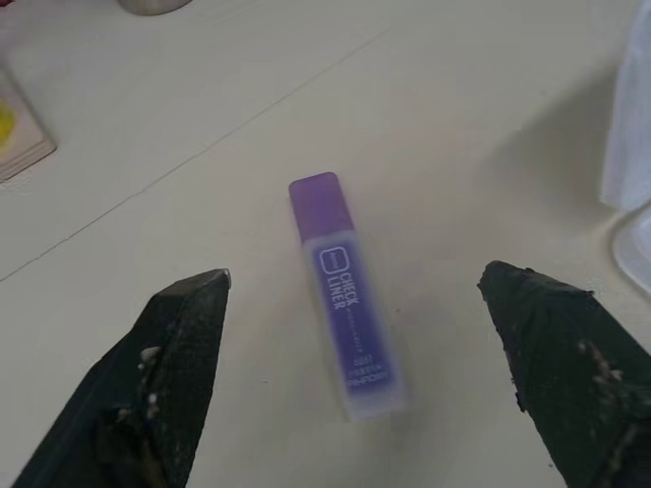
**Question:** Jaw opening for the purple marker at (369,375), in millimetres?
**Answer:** 23

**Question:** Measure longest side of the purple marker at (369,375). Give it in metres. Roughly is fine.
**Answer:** 0.11

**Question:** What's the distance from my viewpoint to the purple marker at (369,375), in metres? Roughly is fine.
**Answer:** 0.16

